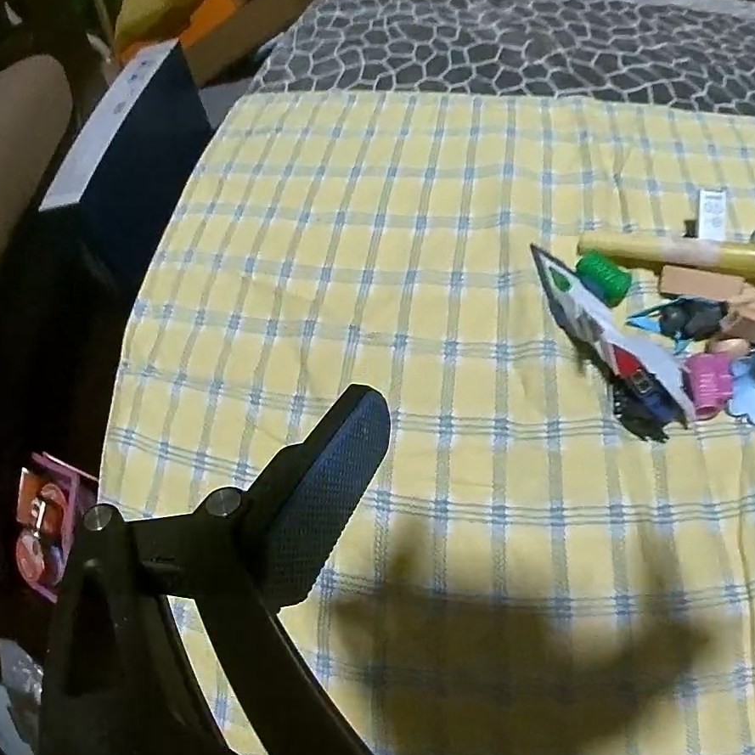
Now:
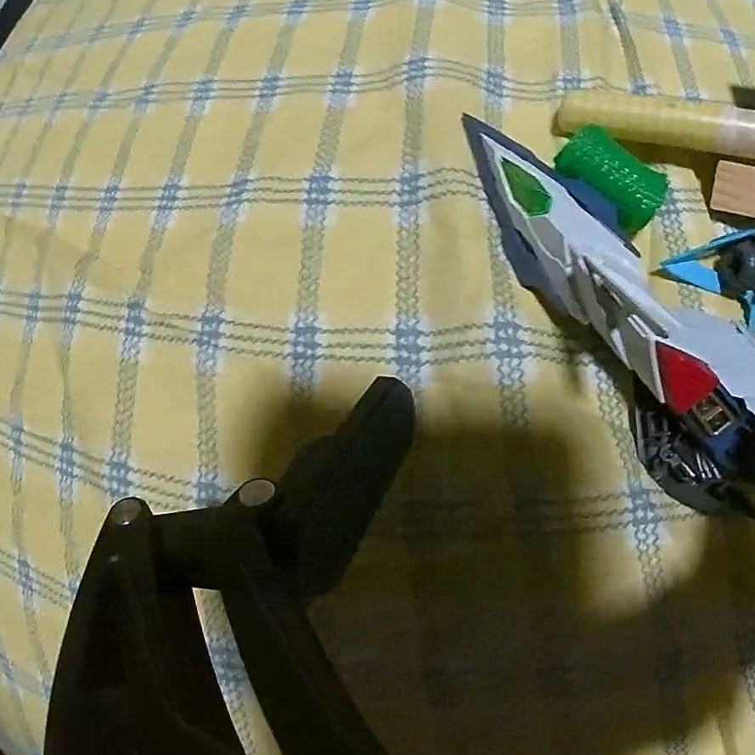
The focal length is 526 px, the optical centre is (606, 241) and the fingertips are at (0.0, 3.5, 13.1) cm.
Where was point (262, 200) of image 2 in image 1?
[425, 282]
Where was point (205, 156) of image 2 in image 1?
[387, 257]
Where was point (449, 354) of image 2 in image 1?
[521, 355]
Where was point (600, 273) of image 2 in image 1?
[590, 316]
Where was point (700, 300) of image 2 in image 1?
[648, 335]
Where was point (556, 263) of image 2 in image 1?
[572, 313]
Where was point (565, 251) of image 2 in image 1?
[576, 308]
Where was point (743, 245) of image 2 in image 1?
[670, 307]
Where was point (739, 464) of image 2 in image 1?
[660, 411]
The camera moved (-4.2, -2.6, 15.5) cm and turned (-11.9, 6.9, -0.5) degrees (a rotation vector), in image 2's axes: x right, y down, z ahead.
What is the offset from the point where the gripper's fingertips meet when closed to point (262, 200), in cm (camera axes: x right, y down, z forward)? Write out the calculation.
Match in image 1: (425, 282)
Lens distortion: too large to triangulate
Depth by eye ≈ 13.5 cm
Right of the camera ≈ -10.5 cm
Down from the camera ≈ -1.2 cm
From the fingertips = (right, down, depth) − fingertips = (-10.5, -1.2, 13.5) − (0.0, 3.5, 13.1) = (-10.5, -4.7, 0.4) cm
Would the fingertips close on that exact spot? no
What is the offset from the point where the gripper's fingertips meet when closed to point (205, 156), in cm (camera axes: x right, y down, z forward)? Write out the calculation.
Match in image 1: (387, 257)
Lens distortion: too large to triangulate
Depth by eye ≈ 13.6 cm
Right of the camera ≈ -13.4 cm
Down from the camera ≈ -2.8 cm
From the fingertips = (right, down, depth) − fingertips = (-13.4, -2.8, 13.6) − (0.0, 3.5, 13.1) = (-13.4, -6.3, 0.5) cm
Would the fingertips close on that exact spot? no
